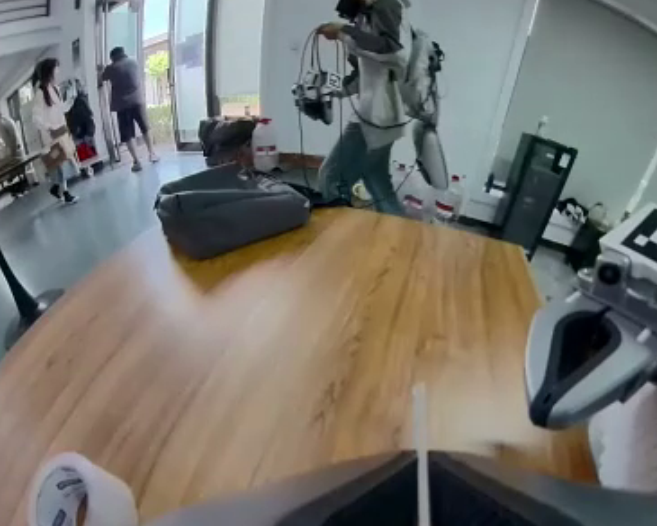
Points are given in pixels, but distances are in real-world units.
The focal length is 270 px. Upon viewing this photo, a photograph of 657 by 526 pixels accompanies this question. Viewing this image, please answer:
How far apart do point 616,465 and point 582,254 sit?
2697 millimetres

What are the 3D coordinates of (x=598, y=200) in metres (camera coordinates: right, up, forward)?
(2.464, 0.750, 1.783)

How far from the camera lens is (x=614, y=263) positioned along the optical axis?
123 millimetres

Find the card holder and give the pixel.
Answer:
(418,476)

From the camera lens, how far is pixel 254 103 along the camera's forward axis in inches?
122.09

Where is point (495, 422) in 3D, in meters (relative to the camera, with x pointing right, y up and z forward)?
(0.199, -0.197, 0.253)

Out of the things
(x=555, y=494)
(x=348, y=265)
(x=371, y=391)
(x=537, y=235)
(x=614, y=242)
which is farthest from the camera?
(x=537, y=235)

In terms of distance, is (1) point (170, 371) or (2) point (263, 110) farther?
(2) point (263, 110)

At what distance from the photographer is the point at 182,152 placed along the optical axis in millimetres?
3784

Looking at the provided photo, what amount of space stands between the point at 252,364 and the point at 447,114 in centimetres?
248.6

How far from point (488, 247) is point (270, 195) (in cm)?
55.6

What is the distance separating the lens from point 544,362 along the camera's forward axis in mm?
126

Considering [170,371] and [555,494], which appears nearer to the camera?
[555,494]

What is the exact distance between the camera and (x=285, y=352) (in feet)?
1.247

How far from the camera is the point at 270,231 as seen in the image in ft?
2.157

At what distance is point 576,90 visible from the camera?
1.571m

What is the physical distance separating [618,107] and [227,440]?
10.570 ft

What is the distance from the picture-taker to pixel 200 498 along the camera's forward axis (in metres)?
0.222
